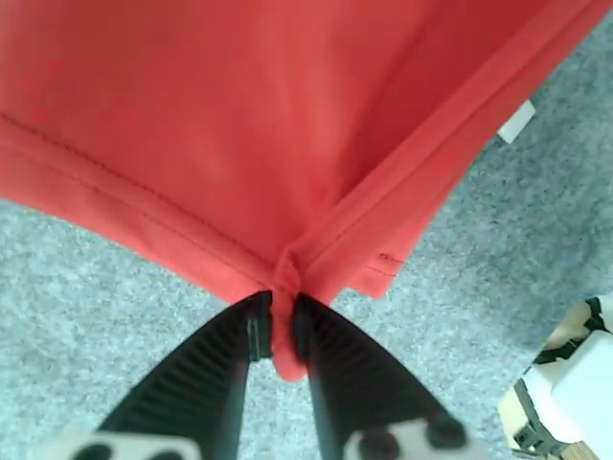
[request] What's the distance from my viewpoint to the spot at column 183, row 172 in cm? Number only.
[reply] 13.8
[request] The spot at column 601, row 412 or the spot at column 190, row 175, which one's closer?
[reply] spot at column 190, row 175
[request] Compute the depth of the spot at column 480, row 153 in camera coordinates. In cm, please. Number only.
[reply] 15.9
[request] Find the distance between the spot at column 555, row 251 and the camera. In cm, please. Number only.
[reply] 18.8
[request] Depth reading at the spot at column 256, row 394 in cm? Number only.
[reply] 19.2
